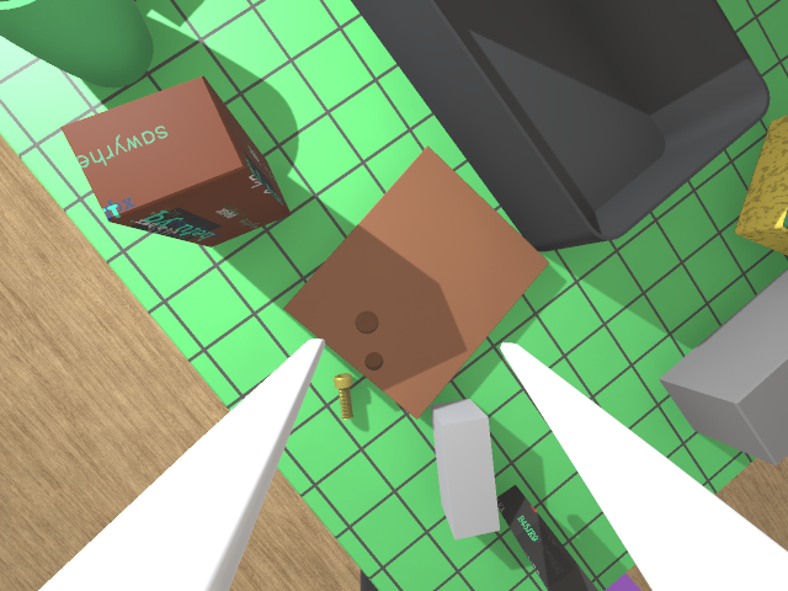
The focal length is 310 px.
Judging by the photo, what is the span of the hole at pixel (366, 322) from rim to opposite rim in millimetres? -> ~15 millimetres
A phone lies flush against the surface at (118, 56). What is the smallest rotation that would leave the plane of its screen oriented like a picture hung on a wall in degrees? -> ~9°
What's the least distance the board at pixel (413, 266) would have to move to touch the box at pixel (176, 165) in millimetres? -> ~39 millimetres
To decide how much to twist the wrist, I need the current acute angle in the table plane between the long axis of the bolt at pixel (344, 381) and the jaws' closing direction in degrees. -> ~82°
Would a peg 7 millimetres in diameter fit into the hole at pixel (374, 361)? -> yes
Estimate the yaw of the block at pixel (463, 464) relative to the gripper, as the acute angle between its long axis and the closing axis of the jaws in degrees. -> ~82°
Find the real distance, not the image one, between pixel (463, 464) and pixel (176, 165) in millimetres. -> ~217 millimetres
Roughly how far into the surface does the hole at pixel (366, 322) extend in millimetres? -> ~8 millimetres
